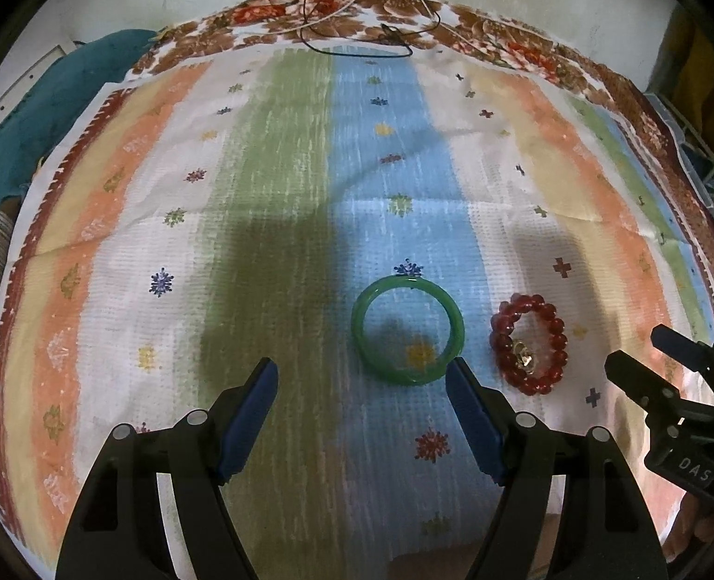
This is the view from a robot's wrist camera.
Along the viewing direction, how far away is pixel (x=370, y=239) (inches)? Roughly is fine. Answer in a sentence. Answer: Relative to the camera, pixel (x=370, y=239) sits at a depth of 8 inches.
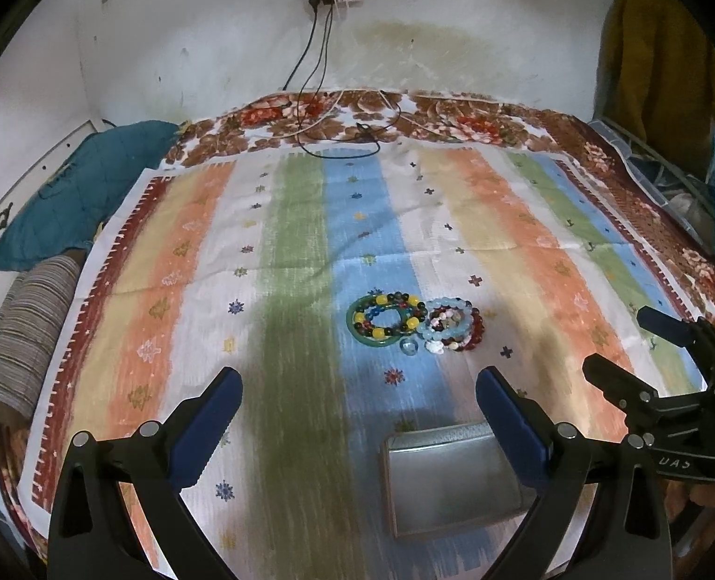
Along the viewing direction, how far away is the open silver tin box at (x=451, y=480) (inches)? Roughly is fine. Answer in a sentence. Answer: Relative to the camera, the open silver tin box at (x=451, y=480) sits at a depth of 9 inches.
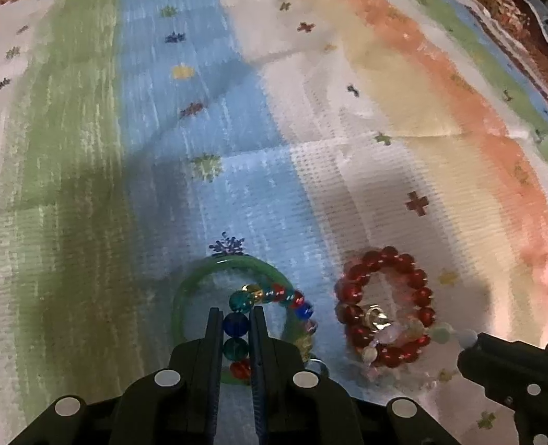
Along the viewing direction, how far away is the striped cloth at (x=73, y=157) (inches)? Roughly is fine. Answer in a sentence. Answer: Relative to the camera, the striped cloth at (x=73, y=157) sits at a depth of 8 inches.
